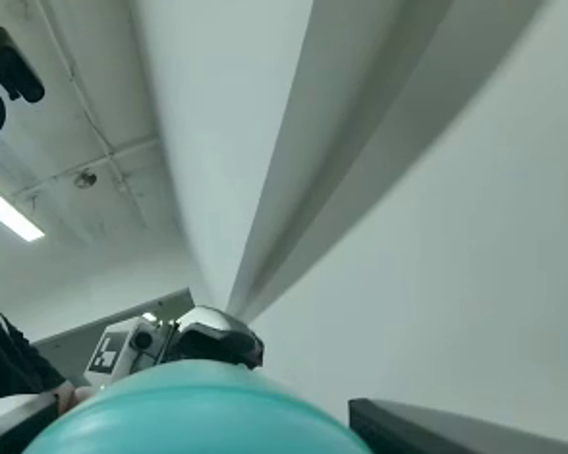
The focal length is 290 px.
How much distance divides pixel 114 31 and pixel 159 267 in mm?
2690

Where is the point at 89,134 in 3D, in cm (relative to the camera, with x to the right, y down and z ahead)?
(-165.1, -88.0, 216.2)

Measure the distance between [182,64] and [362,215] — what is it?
2.438ft

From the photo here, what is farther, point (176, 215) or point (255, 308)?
point (176, 215)

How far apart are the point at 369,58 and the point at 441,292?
0.402 meters

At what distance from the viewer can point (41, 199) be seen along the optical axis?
2328 millimetres

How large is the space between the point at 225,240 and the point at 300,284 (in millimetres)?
375

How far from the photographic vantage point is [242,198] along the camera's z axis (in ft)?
2.645

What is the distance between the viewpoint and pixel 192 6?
61.8cm

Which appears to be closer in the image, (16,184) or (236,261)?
(236,261)

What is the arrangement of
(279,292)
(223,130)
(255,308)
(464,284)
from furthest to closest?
(255,308)
(279,292)
(223,130)
(464,284)

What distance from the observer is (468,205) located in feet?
1.376

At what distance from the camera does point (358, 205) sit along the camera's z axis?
661mm

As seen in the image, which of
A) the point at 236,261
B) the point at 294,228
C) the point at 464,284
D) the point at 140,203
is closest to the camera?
the point at 464,284

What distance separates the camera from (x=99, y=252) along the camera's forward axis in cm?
334.1

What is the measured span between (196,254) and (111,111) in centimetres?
152.3

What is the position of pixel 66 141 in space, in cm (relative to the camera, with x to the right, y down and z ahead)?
(-185.4, -82.2, 208.1)

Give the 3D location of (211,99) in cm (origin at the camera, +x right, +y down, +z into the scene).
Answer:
(-18.1, -35.0, 75.3)

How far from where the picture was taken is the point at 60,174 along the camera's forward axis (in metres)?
2.101

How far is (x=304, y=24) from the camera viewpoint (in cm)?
33.8

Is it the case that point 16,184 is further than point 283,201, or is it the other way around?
point 16,184

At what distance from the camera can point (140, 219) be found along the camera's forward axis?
11.653 feet

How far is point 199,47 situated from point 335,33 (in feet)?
1.521
